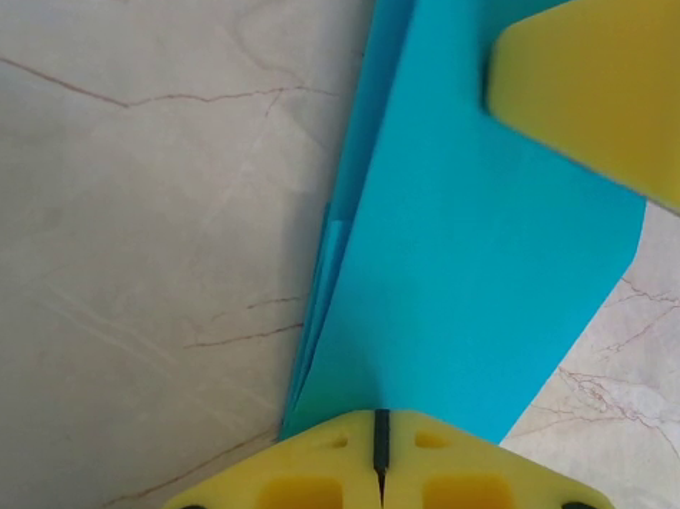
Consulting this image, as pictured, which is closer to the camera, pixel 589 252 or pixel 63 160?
pixel 63 160

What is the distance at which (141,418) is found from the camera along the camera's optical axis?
0.074 metres

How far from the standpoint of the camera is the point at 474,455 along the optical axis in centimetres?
7.4

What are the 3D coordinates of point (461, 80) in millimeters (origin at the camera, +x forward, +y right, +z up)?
(92, 20, 29)

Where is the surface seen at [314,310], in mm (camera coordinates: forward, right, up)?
(86, -4, -8)

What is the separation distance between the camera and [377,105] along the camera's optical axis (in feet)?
0.279

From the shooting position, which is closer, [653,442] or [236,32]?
[236,32]

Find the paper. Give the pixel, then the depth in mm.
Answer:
[486, 259], 103 mm

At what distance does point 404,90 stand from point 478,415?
64 millimetres

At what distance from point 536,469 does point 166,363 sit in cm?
4.9

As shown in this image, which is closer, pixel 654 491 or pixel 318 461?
pixel 318 461

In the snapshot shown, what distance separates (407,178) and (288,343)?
3.2 centimetres

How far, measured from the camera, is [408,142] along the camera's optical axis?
88 millimetres

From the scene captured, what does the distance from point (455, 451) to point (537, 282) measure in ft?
0.163

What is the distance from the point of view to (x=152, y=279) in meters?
0.072

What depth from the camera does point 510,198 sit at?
10.4 cm

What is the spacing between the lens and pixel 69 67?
0.063 meters

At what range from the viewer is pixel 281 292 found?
3.27 inches
